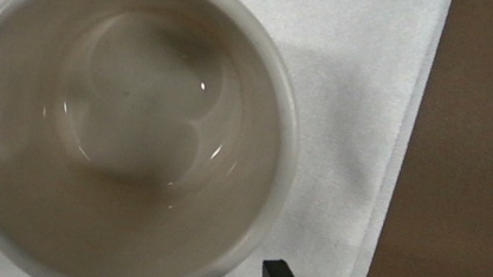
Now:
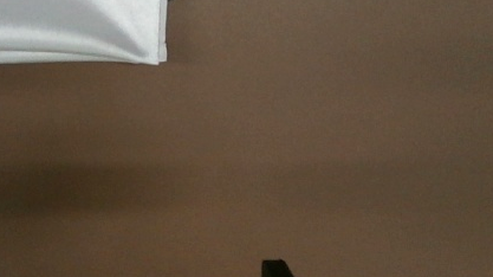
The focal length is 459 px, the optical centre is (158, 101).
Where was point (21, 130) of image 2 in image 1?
out of view
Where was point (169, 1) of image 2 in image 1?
out of view
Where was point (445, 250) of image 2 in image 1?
out of view
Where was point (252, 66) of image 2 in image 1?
out of view
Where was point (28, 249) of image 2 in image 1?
out of view
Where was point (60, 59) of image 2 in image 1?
out of view
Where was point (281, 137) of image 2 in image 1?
out of view
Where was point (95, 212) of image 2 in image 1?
out of view
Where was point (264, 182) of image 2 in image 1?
out of view
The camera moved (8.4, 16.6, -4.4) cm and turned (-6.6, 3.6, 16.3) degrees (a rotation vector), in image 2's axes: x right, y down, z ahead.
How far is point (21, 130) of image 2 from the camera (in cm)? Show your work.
Match in image 1: out of view, so can't triangulate
Depth by eye ≈ 28.8 cm
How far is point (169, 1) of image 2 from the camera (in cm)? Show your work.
Match in image 1: out of view, so can't triangulate
Depth by eye ≈ 27.9 cm
